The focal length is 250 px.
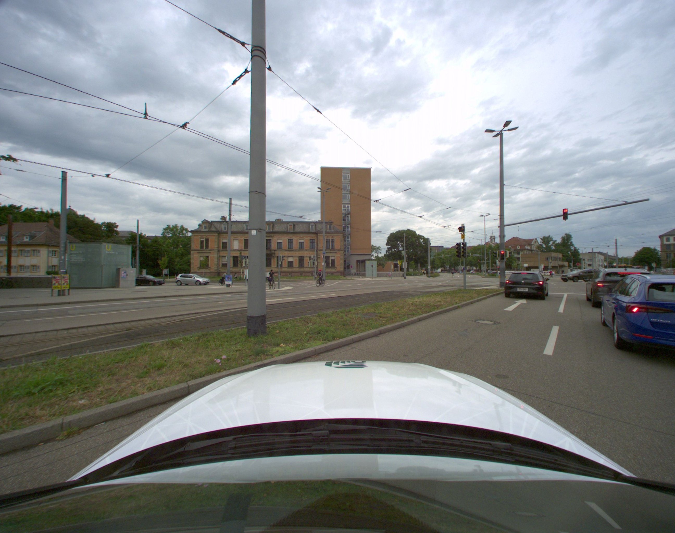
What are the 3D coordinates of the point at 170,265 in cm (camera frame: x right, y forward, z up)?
(-4473, 6573, -12)

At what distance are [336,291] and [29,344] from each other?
602 inches

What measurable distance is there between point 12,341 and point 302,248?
56.3 metres

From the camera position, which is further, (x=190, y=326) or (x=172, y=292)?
(x=172, y=292)

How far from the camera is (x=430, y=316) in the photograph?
7974mm

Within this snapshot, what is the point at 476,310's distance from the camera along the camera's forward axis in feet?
30.4

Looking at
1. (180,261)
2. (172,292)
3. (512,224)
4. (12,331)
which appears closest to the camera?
(12,331)

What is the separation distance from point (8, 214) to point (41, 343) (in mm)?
92865

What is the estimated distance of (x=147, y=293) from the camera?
17031 millimetres

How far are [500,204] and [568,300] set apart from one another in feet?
38.5

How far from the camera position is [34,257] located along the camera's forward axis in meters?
51.6

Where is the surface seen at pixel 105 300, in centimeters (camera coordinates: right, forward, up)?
(-1292, 1378, -193)

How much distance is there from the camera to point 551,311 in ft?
29.3

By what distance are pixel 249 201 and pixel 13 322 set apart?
870 cm

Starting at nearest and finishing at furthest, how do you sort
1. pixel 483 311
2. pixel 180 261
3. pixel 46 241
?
pixel 483 311
pixel 46 241
pixel 180 261

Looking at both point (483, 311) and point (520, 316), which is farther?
point (483, 311)

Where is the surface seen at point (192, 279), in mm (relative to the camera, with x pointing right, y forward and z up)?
(-19306, 32504, -1830)

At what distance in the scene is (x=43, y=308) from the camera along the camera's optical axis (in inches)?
437

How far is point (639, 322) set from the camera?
4.17 metres

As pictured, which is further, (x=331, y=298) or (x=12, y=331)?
(x=331, y=298)

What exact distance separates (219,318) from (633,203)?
25.9 meters

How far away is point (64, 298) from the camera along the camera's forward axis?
13.7 m

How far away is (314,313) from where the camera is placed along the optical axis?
7.93 m
